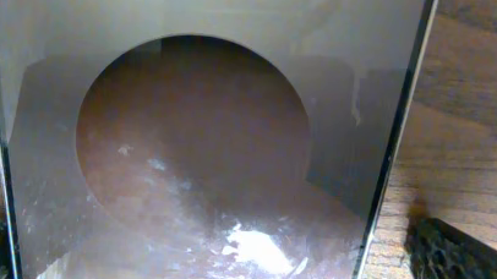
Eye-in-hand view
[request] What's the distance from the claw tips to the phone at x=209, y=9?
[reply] 5.6 cm
